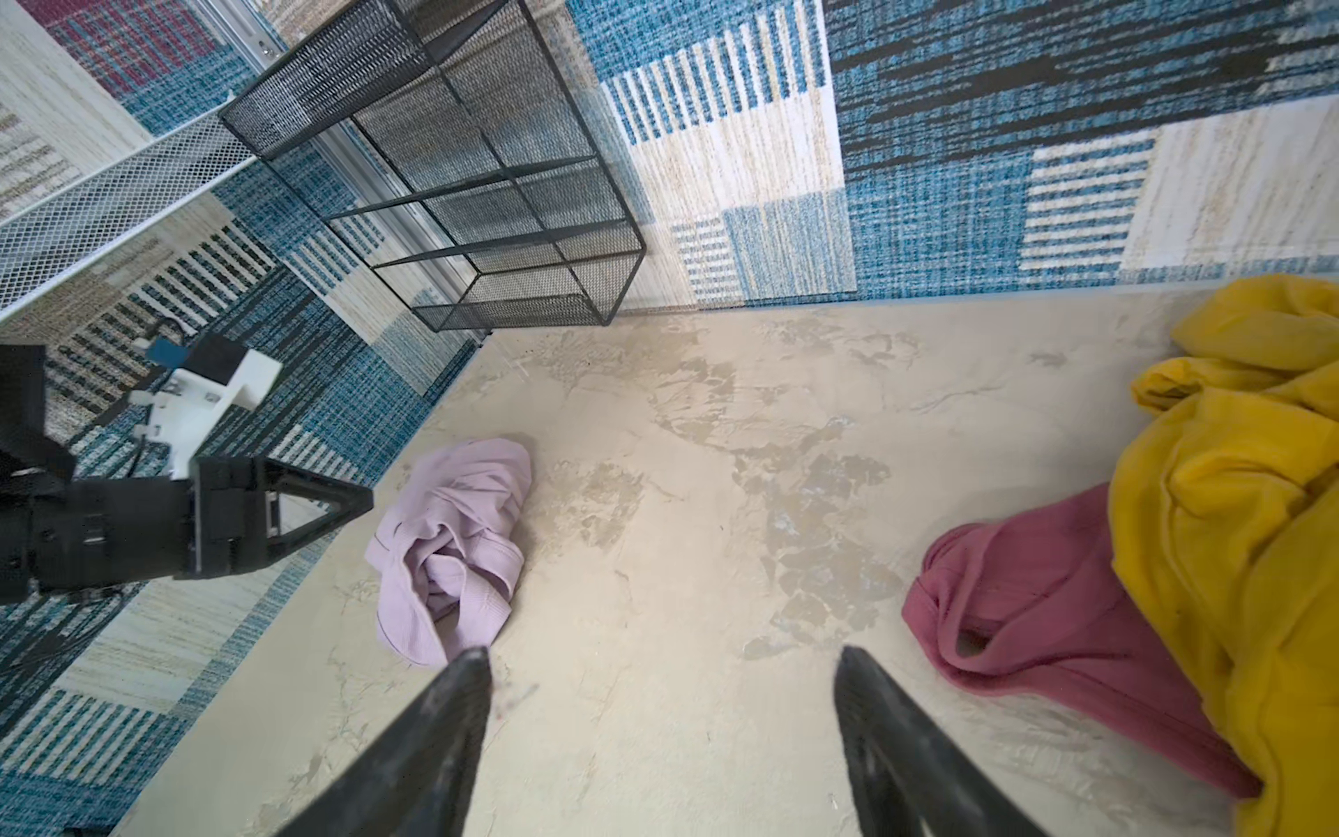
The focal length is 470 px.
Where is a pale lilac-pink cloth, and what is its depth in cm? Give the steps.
Pixel: (443, 553)
Endpoints: (433, 665), (455, 446)
Span in the image = √((455 - 433)² + (665 - 446)²) = 220 px
Real span ≈ 21.9 cm
Depth = focal length × real span / span in the image = 470 × 21.9 / 220 = 46.8 cm
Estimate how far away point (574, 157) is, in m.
0.490
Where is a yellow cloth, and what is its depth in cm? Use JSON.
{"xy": [1183, 533], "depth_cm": 19.5}
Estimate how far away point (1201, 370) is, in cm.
26.9
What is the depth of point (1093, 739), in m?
0.236
